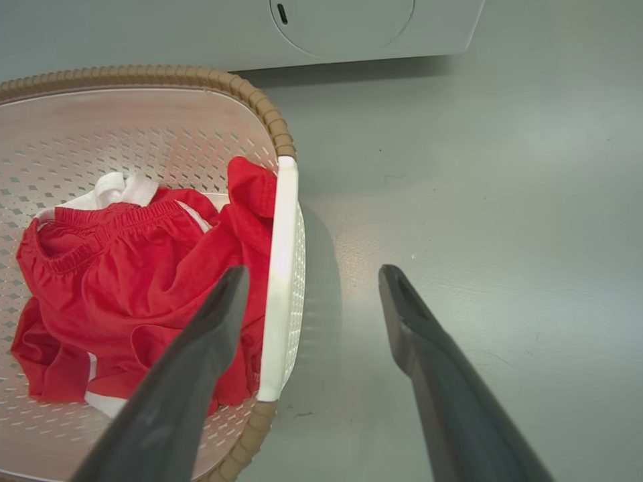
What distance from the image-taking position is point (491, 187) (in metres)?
0.295

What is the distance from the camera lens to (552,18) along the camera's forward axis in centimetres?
33.0

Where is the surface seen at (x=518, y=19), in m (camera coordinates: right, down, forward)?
(0.196, -0.221, 0.335)

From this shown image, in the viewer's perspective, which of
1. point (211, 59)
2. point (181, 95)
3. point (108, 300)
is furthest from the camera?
point (211, 59)

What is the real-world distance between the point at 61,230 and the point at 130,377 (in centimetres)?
15.4

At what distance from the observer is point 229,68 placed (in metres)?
0.318

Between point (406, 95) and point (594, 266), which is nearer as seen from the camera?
point (594, 266)

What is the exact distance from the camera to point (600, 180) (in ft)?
0.920

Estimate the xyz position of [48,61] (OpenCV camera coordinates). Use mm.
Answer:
(-257, -169, 317)

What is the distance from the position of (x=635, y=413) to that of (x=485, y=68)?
322 mm

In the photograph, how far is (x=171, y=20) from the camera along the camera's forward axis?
0.272 metres

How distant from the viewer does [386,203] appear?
1.007 ft

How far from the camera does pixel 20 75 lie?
0.335m

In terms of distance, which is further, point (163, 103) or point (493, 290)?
point (493, 290)

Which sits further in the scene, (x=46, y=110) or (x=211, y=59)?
(x=211, y=59)

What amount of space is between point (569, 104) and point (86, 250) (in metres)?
0.442

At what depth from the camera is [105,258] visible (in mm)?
260

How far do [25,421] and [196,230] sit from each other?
0.584 feet

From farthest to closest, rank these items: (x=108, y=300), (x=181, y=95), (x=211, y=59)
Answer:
1. (x=211, y=59)
2. (x=108, y=300)
3. (x=181, y=95)

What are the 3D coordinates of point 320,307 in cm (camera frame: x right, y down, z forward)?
(-0.1, 5.9, 28.9)

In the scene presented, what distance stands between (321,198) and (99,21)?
230mm

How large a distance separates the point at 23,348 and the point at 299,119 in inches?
12.89

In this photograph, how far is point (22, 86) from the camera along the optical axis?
214mm
